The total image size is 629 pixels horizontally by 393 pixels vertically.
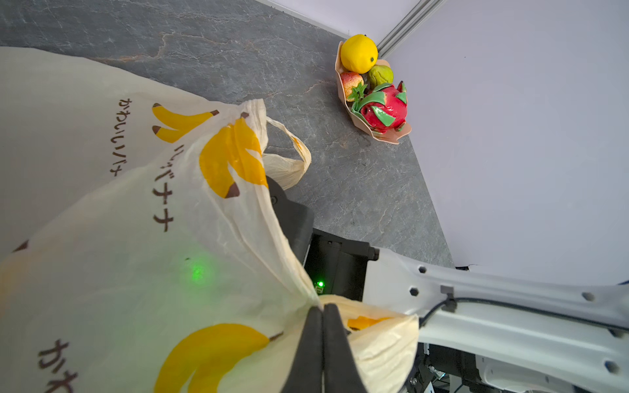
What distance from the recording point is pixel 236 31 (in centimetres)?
40.0

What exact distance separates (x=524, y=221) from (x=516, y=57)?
377 mm

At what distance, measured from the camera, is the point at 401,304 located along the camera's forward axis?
0.514 feet

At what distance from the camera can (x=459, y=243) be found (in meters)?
0.678

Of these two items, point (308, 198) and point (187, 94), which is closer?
point (187, 94)

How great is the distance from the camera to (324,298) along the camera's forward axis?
0.405ft

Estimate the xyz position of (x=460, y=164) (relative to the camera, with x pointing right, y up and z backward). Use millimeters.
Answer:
(414, 80, -642)

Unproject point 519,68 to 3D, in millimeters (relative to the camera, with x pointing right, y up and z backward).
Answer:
(482, 279, -528)

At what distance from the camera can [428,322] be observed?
150 millimetres

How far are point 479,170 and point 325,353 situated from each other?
2.319 feet

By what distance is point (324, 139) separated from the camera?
0.461 m

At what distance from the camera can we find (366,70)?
45.5 cm

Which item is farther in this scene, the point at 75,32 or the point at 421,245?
the point at 421,245

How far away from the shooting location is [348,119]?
20.79 inches

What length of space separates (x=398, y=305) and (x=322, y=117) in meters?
0.395

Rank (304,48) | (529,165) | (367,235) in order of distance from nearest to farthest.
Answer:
1. (367,235)
2. (304,48)
3. (529,165)

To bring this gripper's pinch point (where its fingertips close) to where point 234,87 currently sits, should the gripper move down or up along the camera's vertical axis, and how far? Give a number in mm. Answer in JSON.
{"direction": "up", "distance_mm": 214}

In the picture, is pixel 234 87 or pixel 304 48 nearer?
pixel 234 87

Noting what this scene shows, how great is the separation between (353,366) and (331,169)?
0.396 m

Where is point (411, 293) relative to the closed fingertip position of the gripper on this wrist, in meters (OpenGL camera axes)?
(0.069, -0.017, -0.068)

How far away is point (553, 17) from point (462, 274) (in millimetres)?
661

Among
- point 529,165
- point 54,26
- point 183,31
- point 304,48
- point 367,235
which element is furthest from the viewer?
point 529,165

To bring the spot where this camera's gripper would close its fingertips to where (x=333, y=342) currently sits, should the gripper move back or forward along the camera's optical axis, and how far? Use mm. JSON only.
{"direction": "back", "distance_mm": 21}

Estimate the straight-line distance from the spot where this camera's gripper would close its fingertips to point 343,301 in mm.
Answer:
34

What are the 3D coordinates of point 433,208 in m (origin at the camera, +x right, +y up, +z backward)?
(0.340, -0.042, -0.650)

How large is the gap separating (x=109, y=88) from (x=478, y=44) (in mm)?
777

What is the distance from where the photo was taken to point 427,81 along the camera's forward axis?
68.2cm
